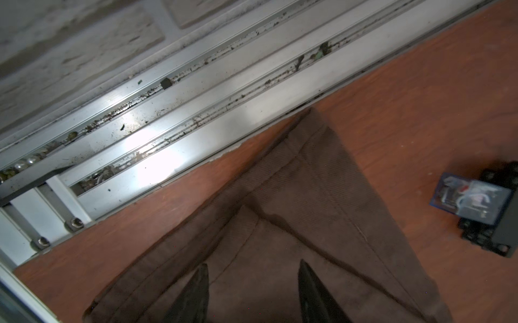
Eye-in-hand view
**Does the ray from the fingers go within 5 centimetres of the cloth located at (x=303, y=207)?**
yes

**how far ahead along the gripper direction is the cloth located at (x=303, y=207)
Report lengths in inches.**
Around 2 inches forward.

